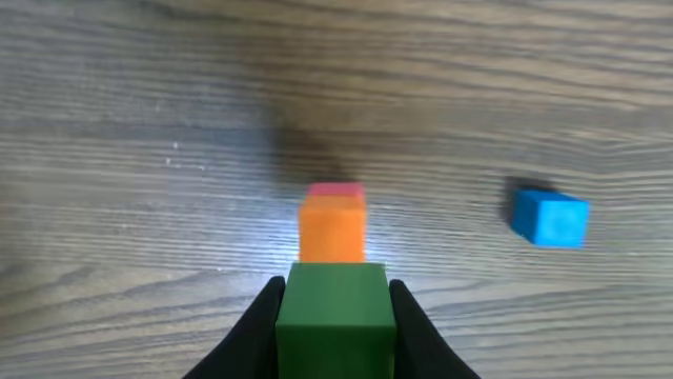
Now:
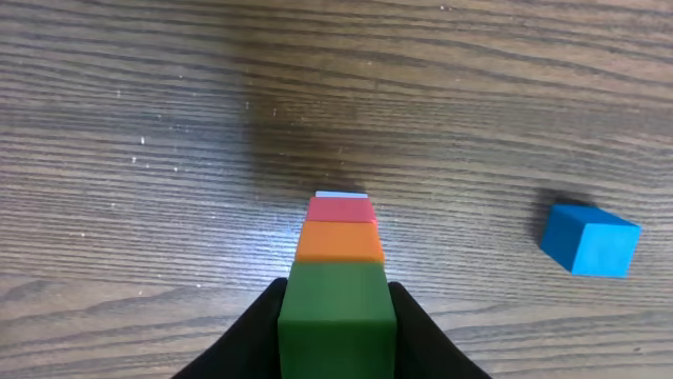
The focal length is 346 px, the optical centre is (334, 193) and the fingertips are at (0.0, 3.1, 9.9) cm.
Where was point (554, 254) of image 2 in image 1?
[524, 234]
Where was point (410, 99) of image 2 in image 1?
[392, 105]
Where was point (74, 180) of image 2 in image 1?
[119, 180]
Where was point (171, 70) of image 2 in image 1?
[199, 88]
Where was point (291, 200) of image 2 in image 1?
[297, 192]
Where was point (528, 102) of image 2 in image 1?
[488, 105]
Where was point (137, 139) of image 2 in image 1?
[171, 144]
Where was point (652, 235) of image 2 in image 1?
[606, 216]
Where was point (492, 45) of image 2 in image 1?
[455, 60]
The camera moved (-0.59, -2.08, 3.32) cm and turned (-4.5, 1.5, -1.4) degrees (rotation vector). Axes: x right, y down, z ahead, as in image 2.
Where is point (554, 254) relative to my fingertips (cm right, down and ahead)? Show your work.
In image 1: (524, 234)
Lens distortion: small
Without the rotation = (524, 234) rotated by (4.5, -1.5, 1.4) degrees = (510, 211)
Parallax in x = 510 - 554 = -44 px
Pixels from centre = 510 - 334 = 176 px
Depth = (focal length * move right - pixels from centre * move ahead) / parallax = (346 * (-0.59) - 176 * 3.32) / (-44) = (-204.14 - 584.32) / (-44) = -788.46 / (-44) = 17.9 cm
Right of the camera = (x - centre x) * depth / focal length = (554 - 334) * 17.9 / 346 = 11.4 cm
Down from the camera = (y - centre y) * depth / focal length = (254 - 193) * 17.9 / 346 = 3.2 cm
From the fingertips = (right, down, depth) - fingertips = (11.4, 3.2, 17.9) - (0.0, 3.1, 9.9) = (11.4, 0.1, 8.0) cm
If I closed now, would that point be between the fingertips? no
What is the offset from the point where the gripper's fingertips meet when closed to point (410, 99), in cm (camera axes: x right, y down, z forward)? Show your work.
In image 1: (392, 105)
Lens distortion: small
Without the rotation = (392, 105) rotated by (4.5, -1.5, 1.4) degrees = (386, 77)
Parallax in x = 386 - 410 = -24 px
Pixels from centre = 386 - 334 = 52 px
Depth = (focal length * move right - pixels from centre * move ahead) / parallax = (346 * (-0.59) - 52 * 3.32) / (-24) = (-204.14 - 172.64) / (-24) = -376.78 / (-24) = 15.7 cm
Right of the camera = (x - centre x) * depth / focal length = (410 - 334) * 15.7 / 346 = 3.4 cm
Down from the camera = (y - centre y) * depth / focal length = (99 - 193) * 15.7 / 346 = -4.3 cm
From the fingertips = (right, down, depth) - fingertips = (3.4, -4.3, 15.7) - (0.0, 3.1, 9.9) = (3.4, -7.4, 5.8) cm
If I closed now, would that point be between the fingertips? no
